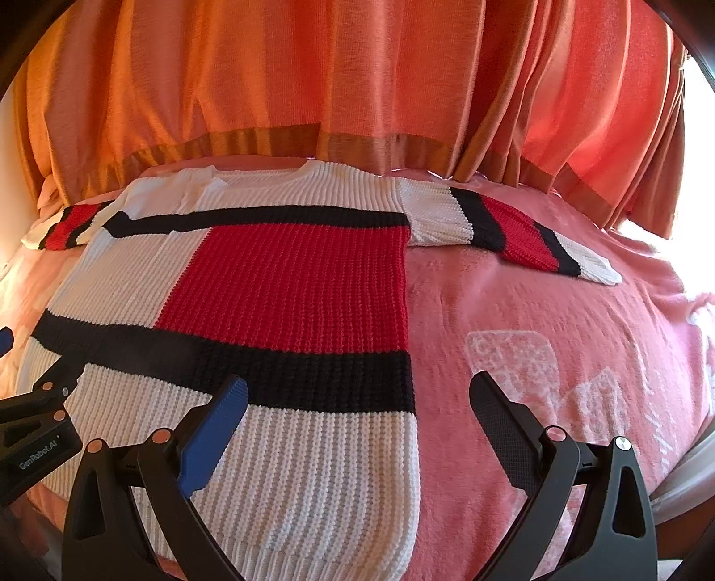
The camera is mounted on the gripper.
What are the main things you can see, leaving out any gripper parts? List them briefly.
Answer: Knitted sweater, pink blanket, orange-red curtain
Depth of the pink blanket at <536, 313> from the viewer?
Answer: ~10.2 inches.
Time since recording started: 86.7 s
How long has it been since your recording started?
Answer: 86.7 s
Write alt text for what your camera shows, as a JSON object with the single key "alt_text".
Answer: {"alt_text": "A white, black and red knitted sweater laid out on a pink cover in front of an orange-red curtain, with black gripper fingers in the foreground."}
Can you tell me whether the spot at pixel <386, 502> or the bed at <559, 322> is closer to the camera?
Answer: The spot at pixel <386, 502>.
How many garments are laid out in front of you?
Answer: One
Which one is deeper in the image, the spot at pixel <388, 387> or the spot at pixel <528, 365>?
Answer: The spot at pixel <528, 365>.
